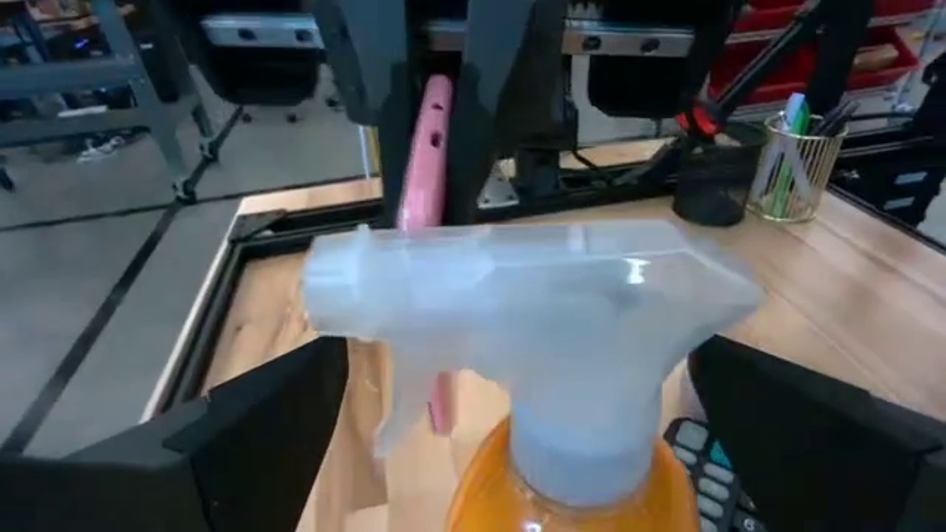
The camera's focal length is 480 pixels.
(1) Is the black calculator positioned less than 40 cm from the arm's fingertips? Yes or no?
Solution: yes
